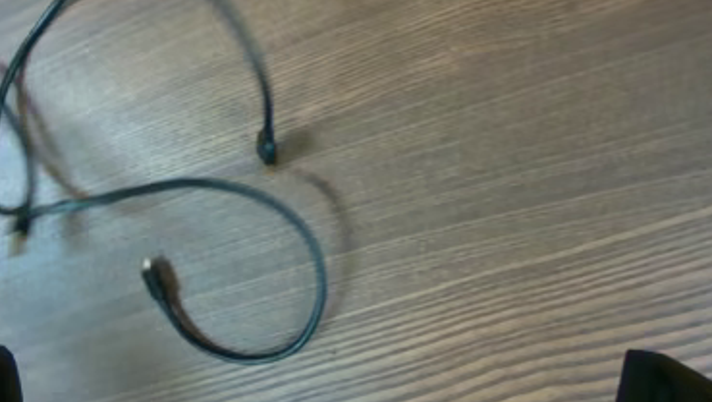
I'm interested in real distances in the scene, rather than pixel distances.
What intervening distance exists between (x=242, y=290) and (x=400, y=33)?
7.49 inches

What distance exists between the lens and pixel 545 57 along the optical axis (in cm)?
36.5

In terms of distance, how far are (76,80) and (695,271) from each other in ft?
1.338

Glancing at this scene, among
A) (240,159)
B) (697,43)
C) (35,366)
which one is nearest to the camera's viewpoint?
(697,43)

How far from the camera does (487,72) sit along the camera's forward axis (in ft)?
1.219

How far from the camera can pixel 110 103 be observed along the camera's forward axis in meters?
0.420

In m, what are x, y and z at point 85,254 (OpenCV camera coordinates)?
(-0.186, 0.036, 0.426)

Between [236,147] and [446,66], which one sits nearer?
[446,66]

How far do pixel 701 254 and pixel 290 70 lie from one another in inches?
10.24

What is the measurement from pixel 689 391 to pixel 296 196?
1.060 ft

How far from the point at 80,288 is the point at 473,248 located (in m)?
0.265

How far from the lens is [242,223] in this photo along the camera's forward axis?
40.3 cm

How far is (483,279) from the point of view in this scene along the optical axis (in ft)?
1.231

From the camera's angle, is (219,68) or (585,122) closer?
(585,122)

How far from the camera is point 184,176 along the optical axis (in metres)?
0.410

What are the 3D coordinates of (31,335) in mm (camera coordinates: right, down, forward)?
(-227, 93, 435)

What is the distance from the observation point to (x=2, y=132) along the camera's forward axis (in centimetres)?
43.7

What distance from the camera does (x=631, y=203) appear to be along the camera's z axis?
35.8cm

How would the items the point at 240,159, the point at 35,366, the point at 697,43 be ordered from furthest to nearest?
the point at 35,366 > the point at 240,159 > the point at 697,43

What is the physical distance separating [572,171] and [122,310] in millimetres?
300

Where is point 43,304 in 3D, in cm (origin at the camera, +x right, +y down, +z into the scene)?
(-21.8, 7.2, 43.3)

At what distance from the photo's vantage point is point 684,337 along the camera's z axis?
0.355m

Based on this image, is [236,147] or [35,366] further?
[35,366]
